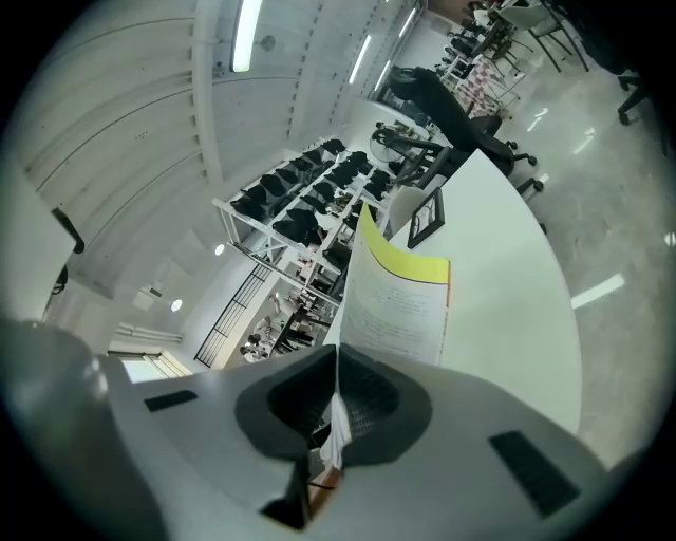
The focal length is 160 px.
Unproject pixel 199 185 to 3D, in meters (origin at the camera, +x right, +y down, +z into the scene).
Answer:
(-1.766, -1.043, 1.517)

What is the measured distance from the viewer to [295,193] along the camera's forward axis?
1528 mm

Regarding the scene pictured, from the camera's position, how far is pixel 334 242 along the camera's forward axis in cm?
120.0

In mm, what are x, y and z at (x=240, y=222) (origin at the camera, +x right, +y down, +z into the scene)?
(-903, -415, 1320)

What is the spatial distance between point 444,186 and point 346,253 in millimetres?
773

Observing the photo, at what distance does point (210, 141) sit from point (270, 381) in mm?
2284

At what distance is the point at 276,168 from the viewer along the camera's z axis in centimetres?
136.6

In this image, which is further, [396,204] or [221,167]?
[221,167]

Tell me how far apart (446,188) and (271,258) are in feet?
4.70

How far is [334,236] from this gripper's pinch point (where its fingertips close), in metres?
1.14

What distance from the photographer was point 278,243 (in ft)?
3.94

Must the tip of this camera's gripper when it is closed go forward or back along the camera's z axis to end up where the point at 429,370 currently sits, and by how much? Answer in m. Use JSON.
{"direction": "back", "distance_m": 0.039}

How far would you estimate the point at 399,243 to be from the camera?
18.29 inches

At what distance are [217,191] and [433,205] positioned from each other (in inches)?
98.10

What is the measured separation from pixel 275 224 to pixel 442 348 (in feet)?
3.75

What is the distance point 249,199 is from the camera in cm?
107.5

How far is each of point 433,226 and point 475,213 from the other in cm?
10.2

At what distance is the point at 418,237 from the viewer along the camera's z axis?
34.1 cm

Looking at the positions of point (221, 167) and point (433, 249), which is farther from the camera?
point (221, 167)

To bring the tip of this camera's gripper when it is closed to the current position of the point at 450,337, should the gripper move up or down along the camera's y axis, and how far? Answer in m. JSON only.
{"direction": "down", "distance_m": 0.028}

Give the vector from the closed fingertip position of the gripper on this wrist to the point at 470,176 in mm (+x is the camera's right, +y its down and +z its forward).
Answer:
(278, -237, 135)

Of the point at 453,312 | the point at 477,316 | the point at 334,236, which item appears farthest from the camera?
the point at 334,236

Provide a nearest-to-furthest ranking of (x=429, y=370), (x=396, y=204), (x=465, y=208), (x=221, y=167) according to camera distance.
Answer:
(x=429, y=370) → (x=465, y=208) → (x=396, y=204) → (x=221, y=167)

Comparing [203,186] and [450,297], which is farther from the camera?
[203,186]

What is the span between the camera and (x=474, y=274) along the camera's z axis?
16.0 cm

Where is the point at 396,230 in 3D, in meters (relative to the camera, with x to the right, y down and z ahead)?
(0.312, -0.191, 0.799)

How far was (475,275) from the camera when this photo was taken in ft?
0.52
